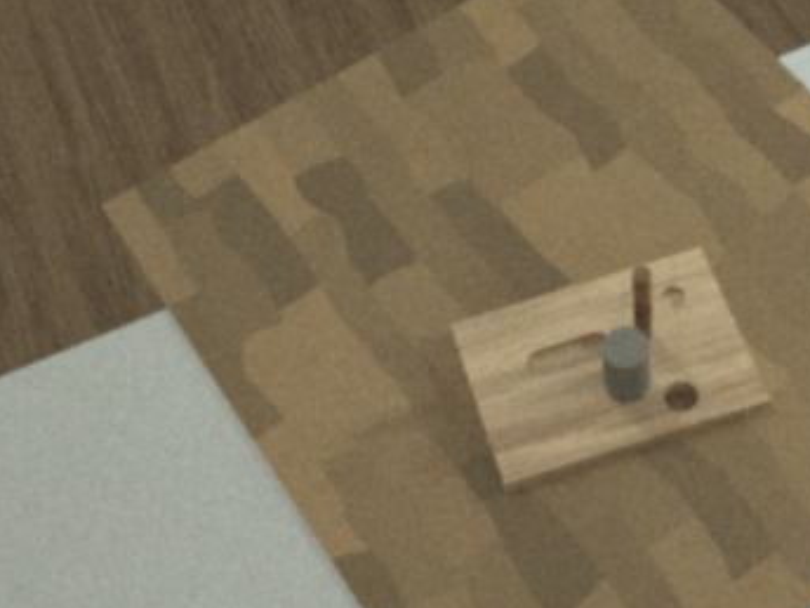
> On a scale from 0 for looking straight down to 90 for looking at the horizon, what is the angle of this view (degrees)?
33 degrees
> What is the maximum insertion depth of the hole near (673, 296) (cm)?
0.5 cm
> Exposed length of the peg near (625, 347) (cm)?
4.1 cm
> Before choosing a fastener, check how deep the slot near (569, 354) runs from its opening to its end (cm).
0.8 cm
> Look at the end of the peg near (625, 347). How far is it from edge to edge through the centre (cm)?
2.7 cm
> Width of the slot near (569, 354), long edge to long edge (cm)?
1.8 cm
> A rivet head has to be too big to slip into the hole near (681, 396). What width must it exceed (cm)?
2.0 cm
